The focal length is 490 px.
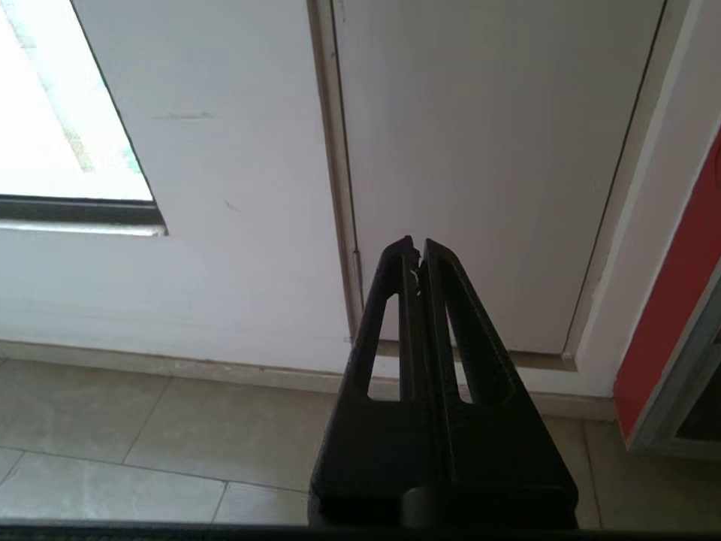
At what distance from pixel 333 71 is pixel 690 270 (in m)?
0.697

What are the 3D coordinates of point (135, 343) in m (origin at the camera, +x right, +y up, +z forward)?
(-0.643, -0.208, 1.424)

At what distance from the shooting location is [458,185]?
94.8cm

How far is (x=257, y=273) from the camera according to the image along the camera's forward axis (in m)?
1.159

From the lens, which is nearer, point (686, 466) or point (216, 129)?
point (216, 129)

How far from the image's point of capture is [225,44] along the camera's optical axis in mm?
827

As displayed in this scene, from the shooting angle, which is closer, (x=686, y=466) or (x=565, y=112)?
(x=565, y=112)

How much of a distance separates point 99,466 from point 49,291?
1.584 feet

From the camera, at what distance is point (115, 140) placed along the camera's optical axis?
3.519 feet

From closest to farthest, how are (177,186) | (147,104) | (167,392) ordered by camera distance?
(147,104), (177,186), (167,392)

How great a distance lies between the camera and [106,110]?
102.7 cm

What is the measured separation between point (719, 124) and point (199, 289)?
43.50 inches

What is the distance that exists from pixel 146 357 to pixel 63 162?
0.587 metres

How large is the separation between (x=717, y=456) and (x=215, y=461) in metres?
1.146

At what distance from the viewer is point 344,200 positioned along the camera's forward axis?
3.342ft

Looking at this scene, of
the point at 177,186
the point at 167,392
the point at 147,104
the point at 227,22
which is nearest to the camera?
the point at 227,22

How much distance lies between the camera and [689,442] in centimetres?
98.3

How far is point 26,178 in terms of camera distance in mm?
1194

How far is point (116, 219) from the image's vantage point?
1.168 meters

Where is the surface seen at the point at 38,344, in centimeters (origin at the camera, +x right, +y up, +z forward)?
(-97.5, -22.5, 151.5)

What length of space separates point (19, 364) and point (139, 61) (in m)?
1.161

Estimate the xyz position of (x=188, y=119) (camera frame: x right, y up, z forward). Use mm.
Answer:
(-319, 281, 929)

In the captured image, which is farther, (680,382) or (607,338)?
(607,338)
